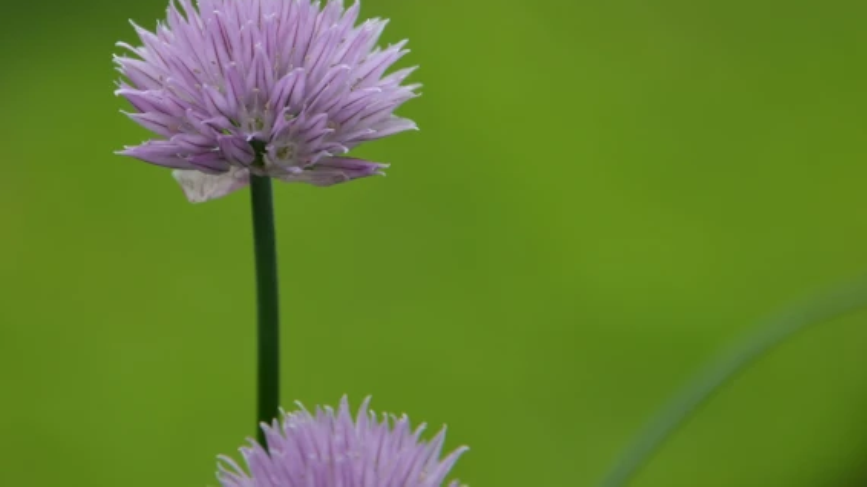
### the depth at the clustered florets at (262, 84), in inches?
8.9 inches

### From the clustered florets at (262, 84), how far is the green flower stem at (267, 300), in inches?
1.0 inches

### Quick check: width of the green flower stem at (267, 300), in inches?
0.1 inches

